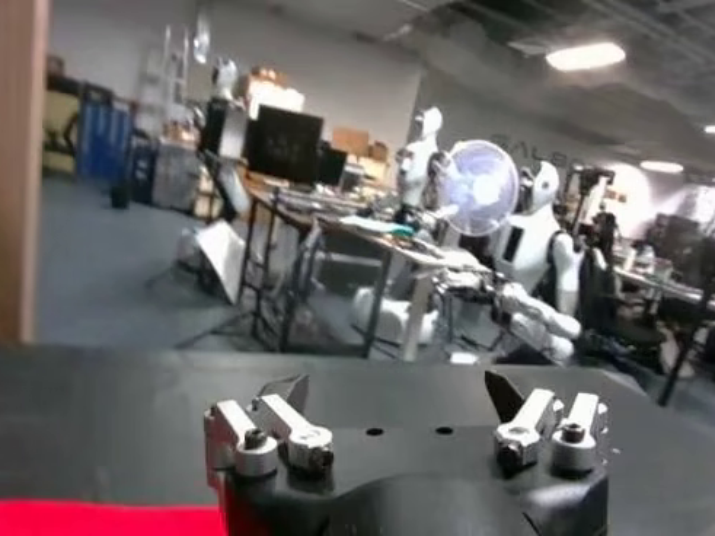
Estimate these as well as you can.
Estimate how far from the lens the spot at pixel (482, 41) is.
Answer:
approximately 642.4 cm
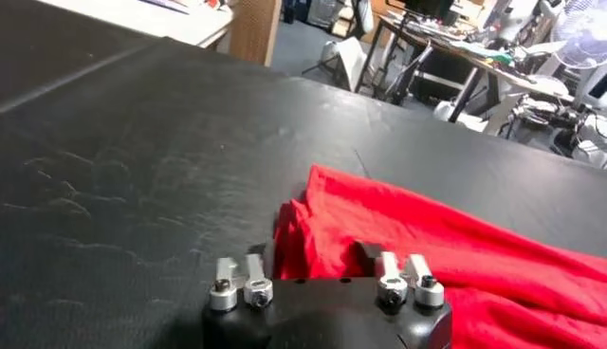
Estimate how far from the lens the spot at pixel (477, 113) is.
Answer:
approximately 287.9 cm
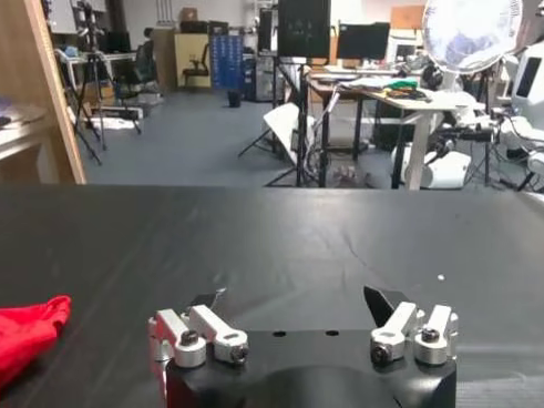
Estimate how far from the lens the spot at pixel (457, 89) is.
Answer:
approximately 150.8 cm
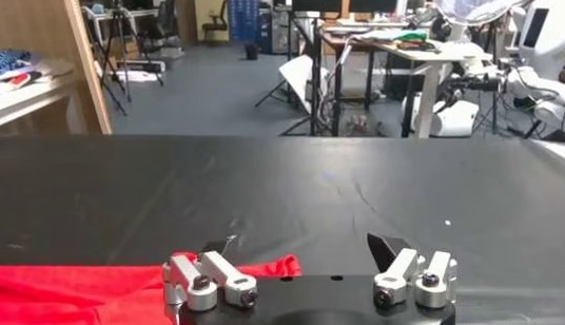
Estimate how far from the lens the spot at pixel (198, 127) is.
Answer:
approximately 296.5 cm
